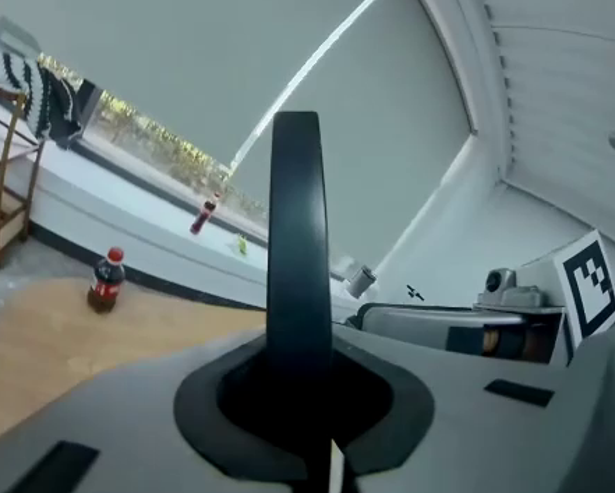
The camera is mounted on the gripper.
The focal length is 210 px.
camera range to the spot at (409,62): 111.7 centimeters.
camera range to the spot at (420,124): 149.2 centimeters.
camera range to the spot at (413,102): 133.6 centimeters.
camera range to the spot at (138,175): 94.1 centimeters.
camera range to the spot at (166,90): 71.0 centimeters.
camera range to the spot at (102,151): 78.9 centimeters.
